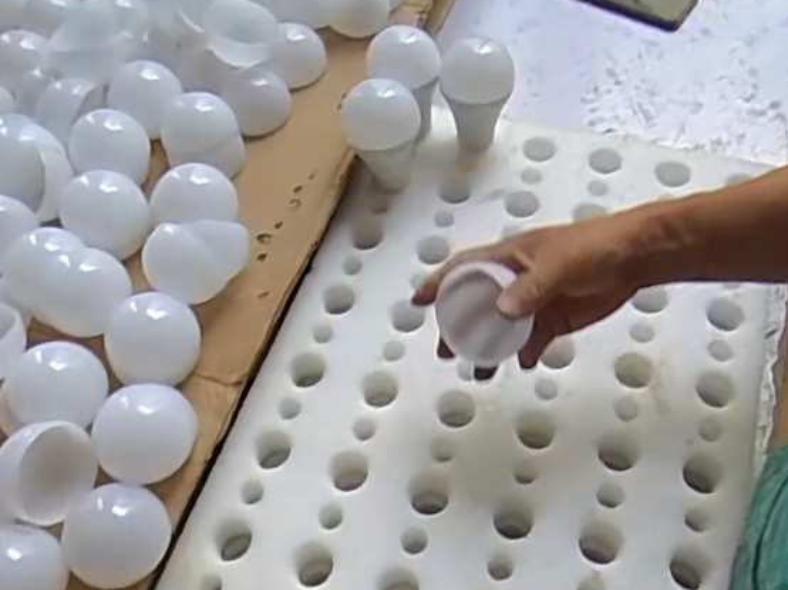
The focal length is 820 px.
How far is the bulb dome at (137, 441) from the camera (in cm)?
56.0
